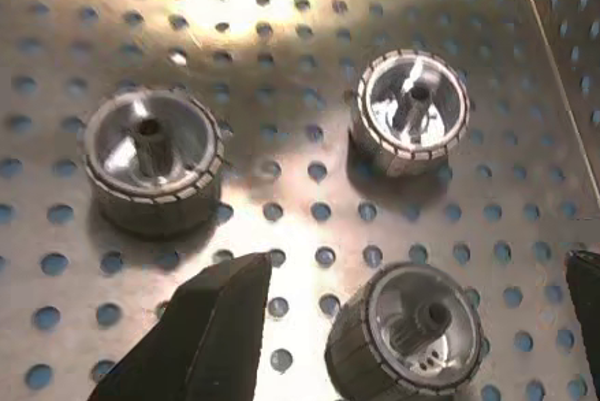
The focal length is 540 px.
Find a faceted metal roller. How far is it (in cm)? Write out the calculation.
Pixel: (405, 342)
Edge pixels: (347, 398), (461, 290)
Apparent size = sqrt((461 - 347)**2 + (398 - 290)**2) = 157 px
Real size ~ 4.3 cm
Depth = focal length * real size / apparent size = 540 * 4.3 / 157 = 14.8 cm
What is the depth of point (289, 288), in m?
0.16
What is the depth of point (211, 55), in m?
0.19
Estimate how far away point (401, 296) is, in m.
0.14
